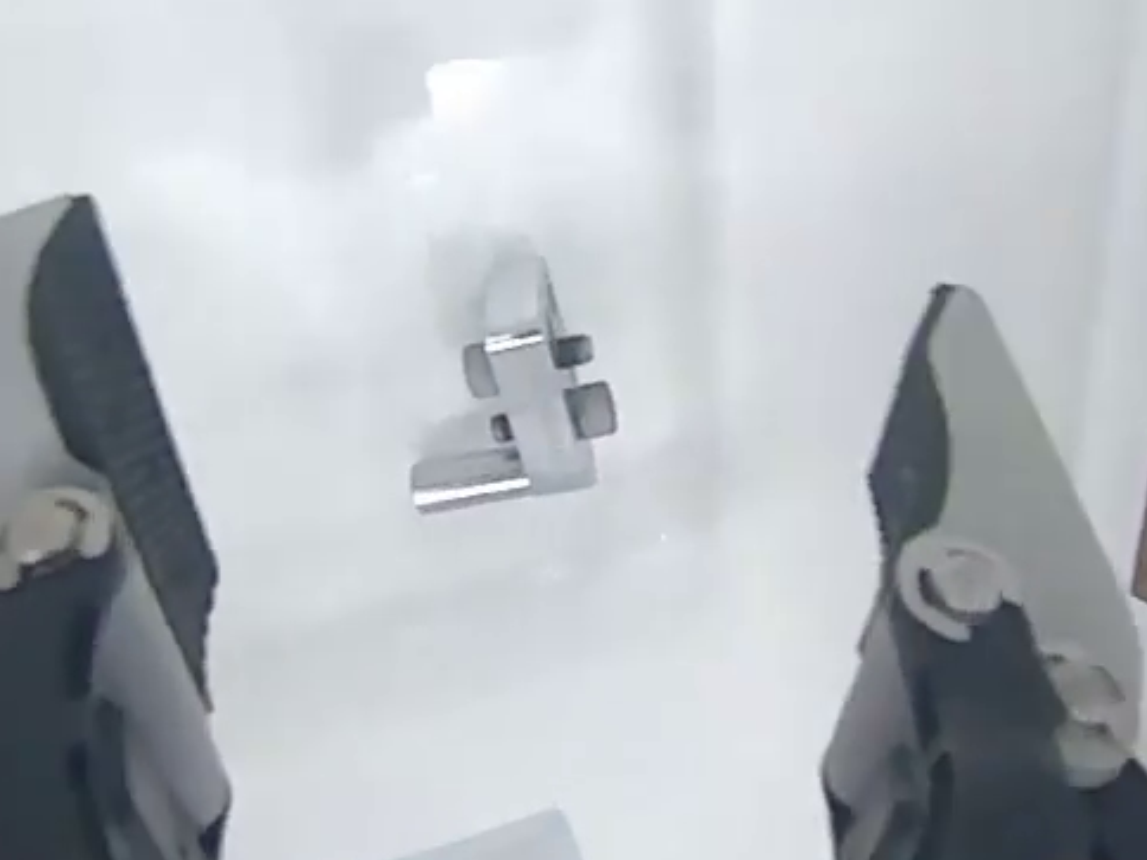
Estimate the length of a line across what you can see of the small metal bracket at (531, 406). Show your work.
Actual span ≈ 2.7 cm
Edge pixels: (466, 380), (605, 435)
Apparent span = √((605 - 466)² + (435 - 380)²) = 149 px
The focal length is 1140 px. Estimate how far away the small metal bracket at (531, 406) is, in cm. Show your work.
Depth = focal length · actual span / apparent span = 1140 · 2.7 / 149 = 20.7 cm
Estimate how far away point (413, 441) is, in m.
0.215
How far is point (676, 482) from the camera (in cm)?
23.3
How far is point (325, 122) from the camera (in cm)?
18.6
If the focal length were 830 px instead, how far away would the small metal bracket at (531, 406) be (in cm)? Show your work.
Depth = focal length · actual span / apparent span = 830 · 2.7 / 149 = 15.0 cm
